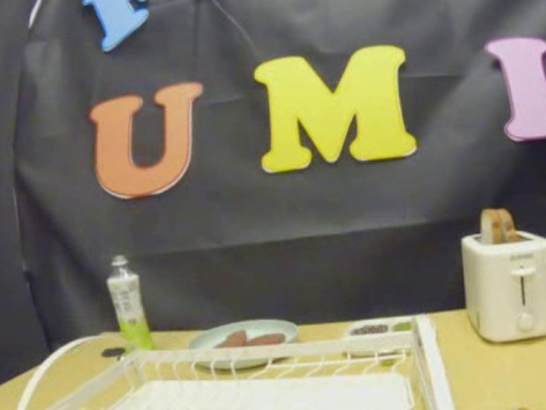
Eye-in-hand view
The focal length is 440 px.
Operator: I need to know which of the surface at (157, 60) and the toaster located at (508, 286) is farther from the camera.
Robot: The surface at (157, 60)
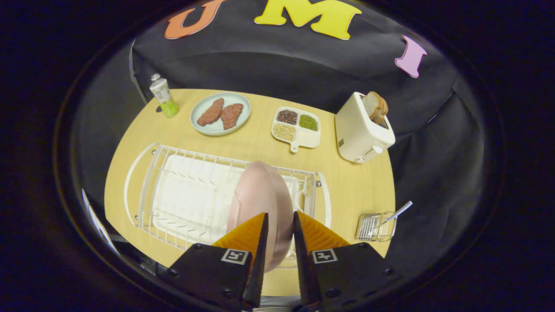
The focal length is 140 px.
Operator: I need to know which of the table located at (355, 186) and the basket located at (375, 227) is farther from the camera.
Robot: The table
